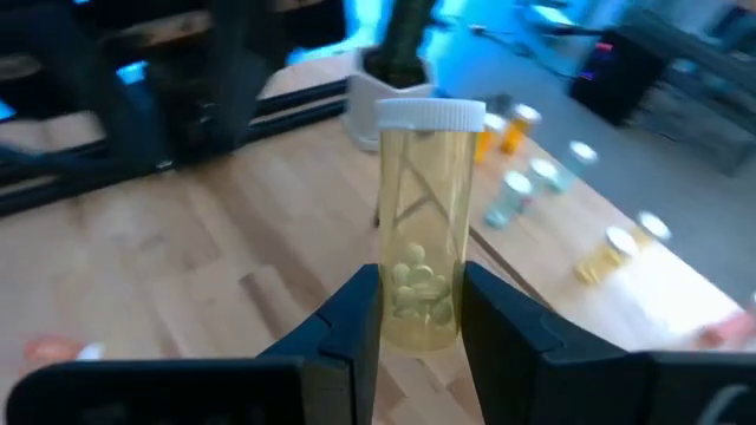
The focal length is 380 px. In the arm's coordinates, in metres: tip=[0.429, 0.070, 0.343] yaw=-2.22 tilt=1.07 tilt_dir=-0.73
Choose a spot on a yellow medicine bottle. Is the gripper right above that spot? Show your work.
Yellow medicine bottle: pixel (425, 224)
Spot straight below the gripper: (422, 277)
Offset right in the image ≈ -0.003 m
Offset up in the image ≈ 0.003 m
Image right, in the arm's axes = (cos(yaw), sin(yaw)) = (cos(-2.22), sin(-2.22)) = (-0.605, -0.797)
Image up, in the arm's axes = (-sin(yaw), cos(yaw)) = (0.797, -0.605)
Move = offset right × image right + offset up × image up = -0.003 × (-0.605, -0.797) + 0.003 × (0.797, -0.605) = (0.004, 0.001) m
Goal = tip + move = (0.429, 0.070) + (0.004, 0.001) = (0.433, 0.071) m
Distance to move = √(0.004² + 0.001²) = 0.004 m
Lined up (within 0.02 m)? 0.004 < 0.02, so yes
